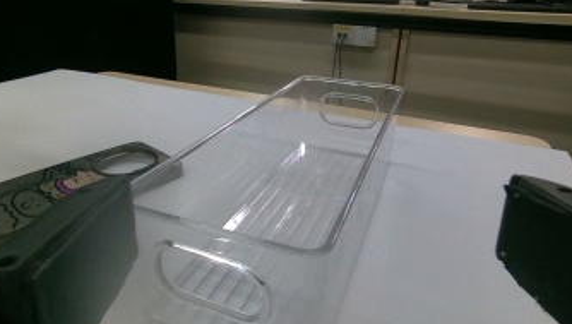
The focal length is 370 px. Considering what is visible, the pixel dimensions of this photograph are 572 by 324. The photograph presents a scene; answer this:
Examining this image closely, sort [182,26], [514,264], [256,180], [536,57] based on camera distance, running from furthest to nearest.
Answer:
[182,26] > [536,57] > [256,180] > [514,264]

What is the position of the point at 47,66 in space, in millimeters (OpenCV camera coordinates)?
(-676, -271, 1035)

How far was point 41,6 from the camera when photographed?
0.988m

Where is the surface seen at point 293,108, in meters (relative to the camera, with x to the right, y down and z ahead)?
(0.007, -0.050, 0.354)

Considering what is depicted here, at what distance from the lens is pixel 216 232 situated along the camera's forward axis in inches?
5.74

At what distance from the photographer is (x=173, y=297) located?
169mm

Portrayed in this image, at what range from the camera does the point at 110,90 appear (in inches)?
22.22

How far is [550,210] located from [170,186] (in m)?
0.170

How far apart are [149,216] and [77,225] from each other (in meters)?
0.095

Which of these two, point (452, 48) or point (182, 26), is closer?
point (452, 48)

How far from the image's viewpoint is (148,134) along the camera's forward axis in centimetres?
41.5

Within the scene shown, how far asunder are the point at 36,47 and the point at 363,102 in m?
1.018

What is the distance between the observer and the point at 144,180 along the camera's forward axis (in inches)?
6.98

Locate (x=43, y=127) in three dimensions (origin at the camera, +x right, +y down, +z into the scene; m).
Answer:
(-0.281, -0.040, 0.424)

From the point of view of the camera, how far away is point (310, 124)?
37.7 centimetres

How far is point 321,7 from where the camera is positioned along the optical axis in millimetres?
1415

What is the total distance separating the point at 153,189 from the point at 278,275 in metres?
0.082

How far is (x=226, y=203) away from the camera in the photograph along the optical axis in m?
0.271

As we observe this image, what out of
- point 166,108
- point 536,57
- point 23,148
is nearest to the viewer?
point 23,148

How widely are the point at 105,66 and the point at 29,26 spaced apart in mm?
282

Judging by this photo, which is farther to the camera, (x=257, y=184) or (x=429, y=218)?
(x=257, y=184)

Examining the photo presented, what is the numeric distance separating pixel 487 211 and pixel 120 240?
0.285 meters

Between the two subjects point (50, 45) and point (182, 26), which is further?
point (182, 26)
